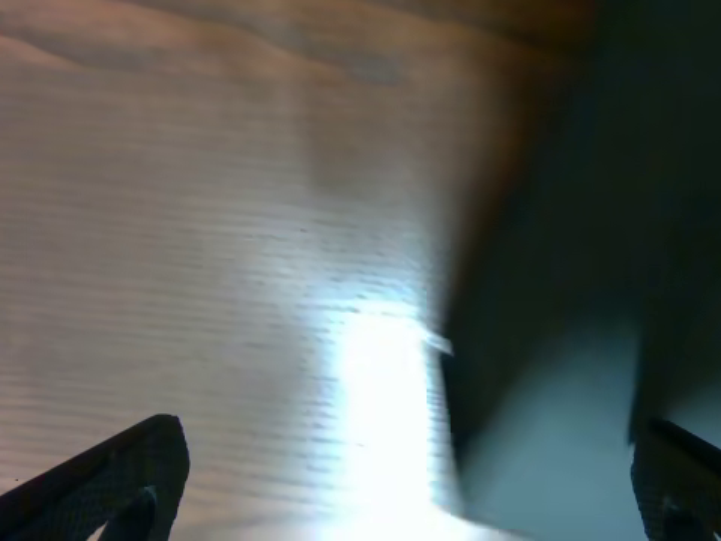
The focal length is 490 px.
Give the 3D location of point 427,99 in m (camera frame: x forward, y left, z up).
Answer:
(0.152, -0.021, 0.053)

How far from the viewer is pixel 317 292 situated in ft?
0.587

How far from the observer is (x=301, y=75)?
0.153 m

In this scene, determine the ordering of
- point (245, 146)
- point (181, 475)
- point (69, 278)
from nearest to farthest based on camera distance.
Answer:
point (181, 475), point (245, 146), point (69, 278)

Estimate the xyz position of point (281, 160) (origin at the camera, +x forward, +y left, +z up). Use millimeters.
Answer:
(163, 25, 36)

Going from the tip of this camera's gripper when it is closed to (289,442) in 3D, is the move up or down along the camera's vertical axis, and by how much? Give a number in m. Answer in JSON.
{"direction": "down", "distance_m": 0.037}

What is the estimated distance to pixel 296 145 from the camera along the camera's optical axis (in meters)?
0.161

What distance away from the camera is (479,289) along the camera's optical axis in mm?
169

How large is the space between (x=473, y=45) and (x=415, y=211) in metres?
0.054

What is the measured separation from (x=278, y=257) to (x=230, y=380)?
0.056 metres

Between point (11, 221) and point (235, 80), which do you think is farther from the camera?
point (11, 221)

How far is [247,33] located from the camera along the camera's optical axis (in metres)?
0.150

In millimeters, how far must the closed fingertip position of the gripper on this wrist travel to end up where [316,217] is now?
93

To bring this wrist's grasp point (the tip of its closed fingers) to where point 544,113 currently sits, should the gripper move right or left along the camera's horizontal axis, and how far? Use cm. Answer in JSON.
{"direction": "right", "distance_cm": 5.0}

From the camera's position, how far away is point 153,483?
8.9 cm

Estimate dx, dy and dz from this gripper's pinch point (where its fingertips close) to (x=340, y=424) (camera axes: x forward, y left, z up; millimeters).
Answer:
(105, 16, -29)

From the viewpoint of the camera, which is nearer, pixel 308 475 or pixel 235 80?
pixel 235 80

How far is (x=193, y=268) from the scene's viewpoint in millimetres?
180

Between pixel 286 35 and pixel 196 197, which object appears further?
pixel 196 197

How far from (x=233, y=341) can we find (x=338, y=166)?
0.079 m

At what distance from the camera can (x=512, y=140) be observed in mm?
153

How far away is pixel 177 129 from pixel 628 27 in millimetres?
143

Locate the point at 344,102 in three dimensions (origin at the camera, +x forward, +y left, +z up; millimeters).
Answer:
(154, 5, 53)

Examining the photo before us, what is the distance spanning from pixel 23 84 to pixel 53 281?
6.7 centimetres

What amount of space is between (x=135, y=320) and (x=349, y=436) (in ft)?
0.308

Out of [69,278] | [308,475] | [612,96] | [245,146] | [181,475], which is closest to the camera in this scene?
[181,475]

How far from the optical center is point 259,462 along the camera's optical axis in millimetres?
210
